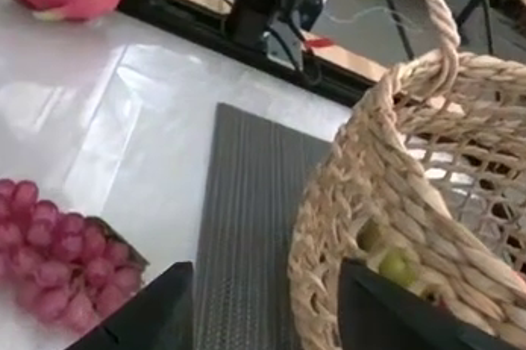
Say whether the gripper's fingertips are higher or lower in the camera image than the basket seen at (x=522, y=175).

The gripper's fingertips are lower in the camera image.

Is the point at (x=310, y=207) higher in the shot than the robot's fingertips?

Yes.

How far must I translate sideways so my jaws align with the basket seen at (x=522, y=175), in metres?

Lining my fingers up with the basket takes a sideways move of 0.25 m to the right.

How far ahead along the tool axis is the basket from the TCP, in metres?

Ignoring sideways offset, the basket is ahead of the fingertips along the tool axis by 0.33 m.

